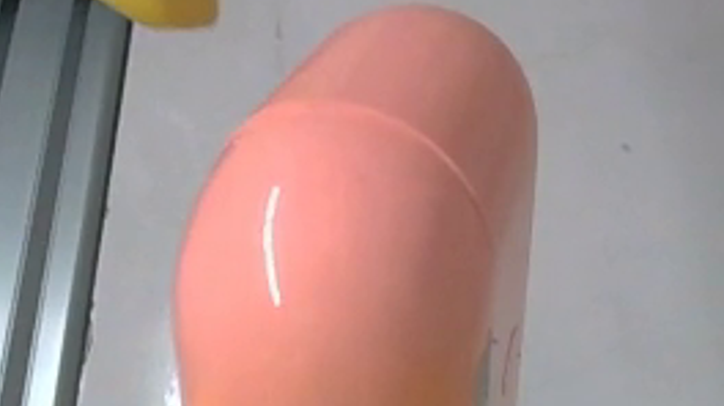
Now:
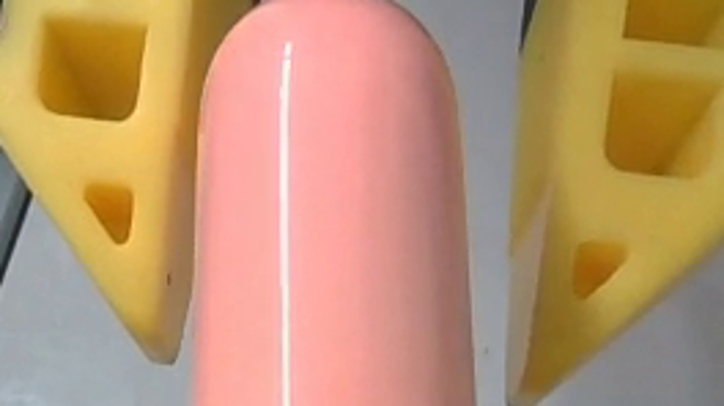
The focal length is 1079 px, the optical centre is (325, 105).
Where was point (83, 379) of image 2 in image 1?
hidden
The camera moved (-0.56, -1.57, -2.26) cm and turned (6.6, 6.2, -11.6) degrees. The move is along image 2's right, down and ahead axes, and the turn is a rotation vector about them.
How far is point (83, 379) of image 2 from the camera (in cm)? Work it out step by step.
Same point in image 1: hidden, so can't triangulate
Estimated depth ≈ 32.9 cm
